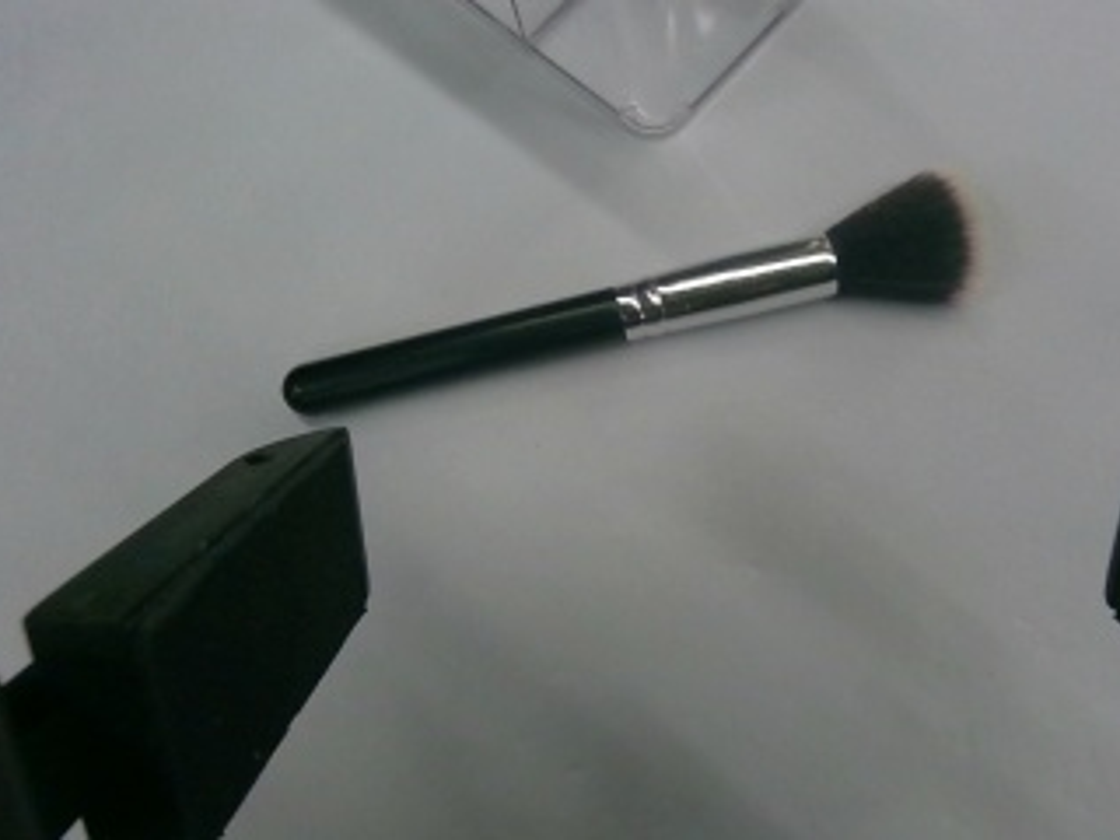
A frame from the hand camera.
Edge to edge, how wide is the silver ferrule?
1.2 centimetres

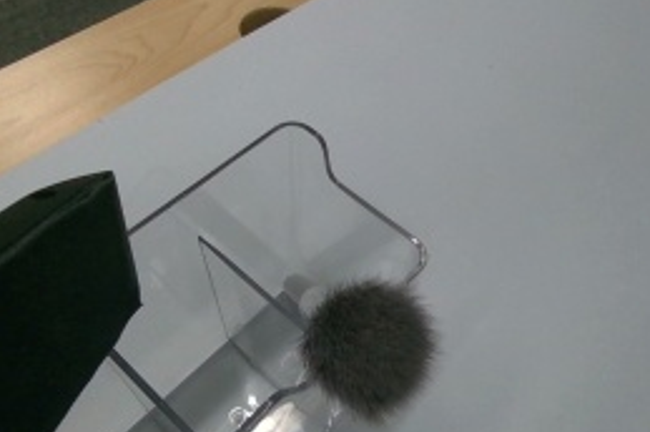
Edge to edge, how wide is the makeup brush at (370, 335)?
2.6 centimetres

